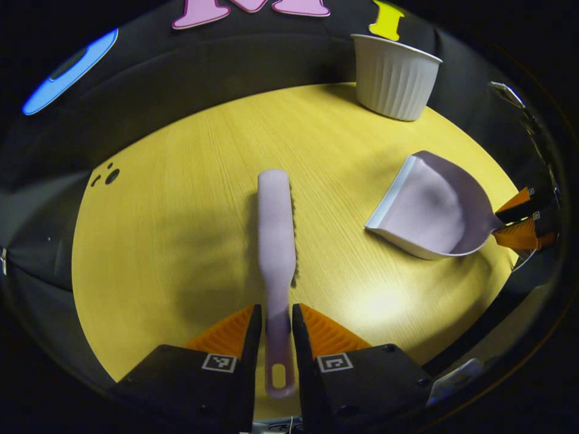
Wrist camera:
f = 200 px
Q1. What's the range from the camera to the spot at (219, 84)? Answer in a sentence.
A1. I'd estimate 31.5 cm.

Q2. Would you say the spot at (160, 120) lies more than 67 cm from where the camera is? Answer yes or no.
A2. no

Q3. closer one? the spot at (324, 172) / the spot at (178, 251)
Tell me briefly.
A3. Should be the spot at (178, 251).

